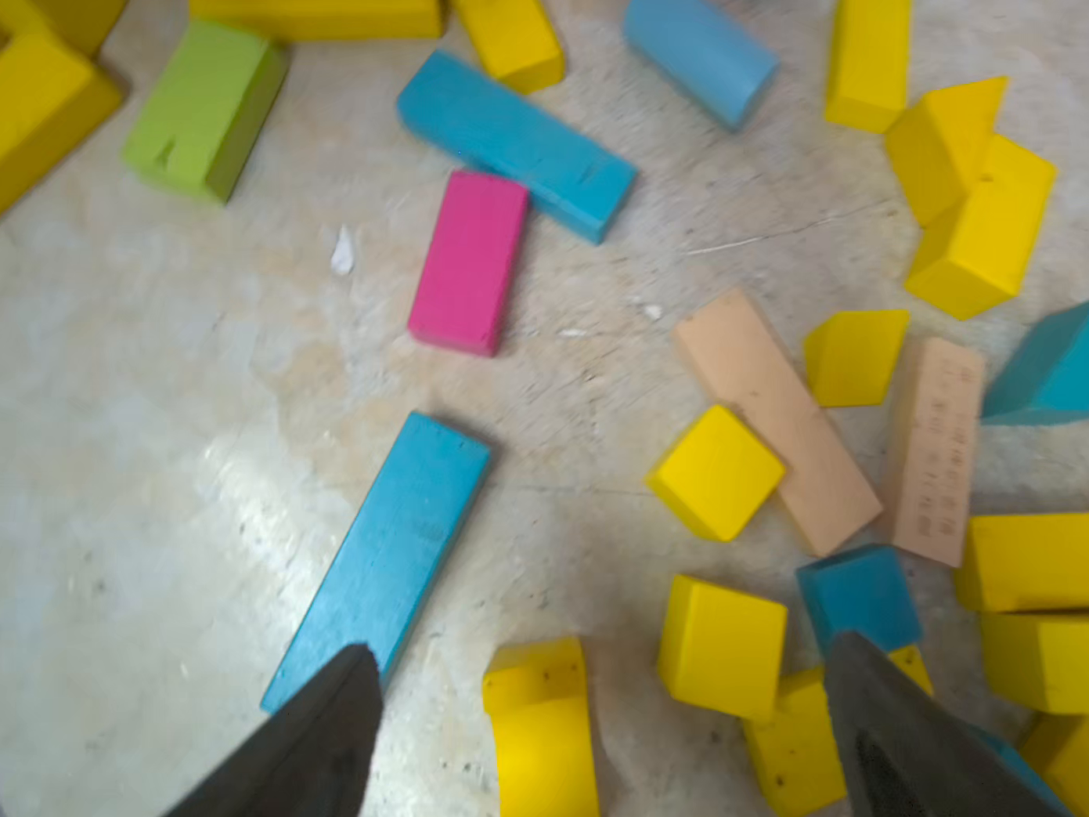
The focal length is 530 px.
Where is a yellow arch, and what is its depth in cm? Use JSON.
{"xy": [544, 735], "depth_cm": 15.2}
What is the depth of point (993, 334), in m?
0.22
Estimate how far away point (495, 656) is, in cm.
16.9
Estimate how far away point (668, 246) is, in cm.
21.2
